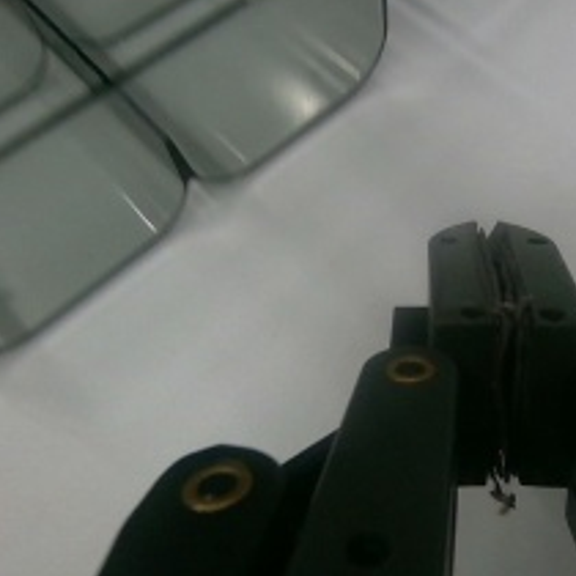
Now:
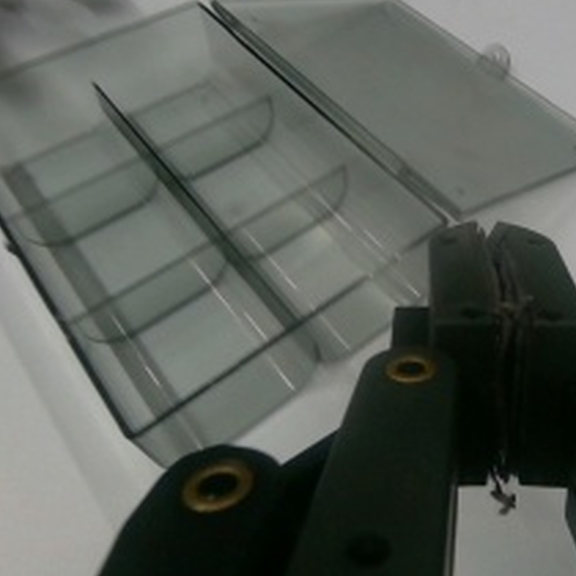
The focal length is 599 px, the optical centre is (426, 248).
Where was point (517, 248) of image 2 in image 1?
on the gripper
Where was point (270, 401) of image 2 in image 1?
[119, 252]
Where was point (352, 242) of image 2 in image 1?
[251, 13]
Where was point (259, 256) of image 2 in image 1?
[105, 43]
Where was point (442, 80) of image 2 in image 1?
out of view
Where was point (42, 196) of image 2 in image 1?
out of view
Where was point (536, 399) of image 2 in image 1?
on the gripper
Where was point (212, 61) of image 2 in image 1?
out of view
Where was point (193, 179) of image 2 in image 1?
out of view
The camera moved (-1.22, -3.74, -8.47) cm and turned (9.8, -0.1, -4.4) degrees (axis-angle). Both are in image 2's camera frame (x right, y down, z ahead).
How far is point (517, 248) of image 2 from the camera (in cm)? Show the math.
Match in image 1: it moves with the camera, so can't triangulate
Estimated depth ≈ 9.7 cm
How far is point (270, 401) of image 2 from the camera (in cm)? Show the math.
Match in image 1: (119, 252)
Lens distortion: small
Corrected for the turn = (119, 252) rotated by (-9.8, 0.1, 4.4) degrees = (113, 331)
Disparity in x = 113 - 270 = -157 px
Pixels from centre = 113 - 426 = -313 px
Depth = (focal length * move right - pixels from centre * move ahead) / disparity = (599 * (-1.22) - (-313) * (-8.47)) / (-157) = (-730.78 - 2651.11) / (-157) = -3381.89 / (-157) = 21.5 cm
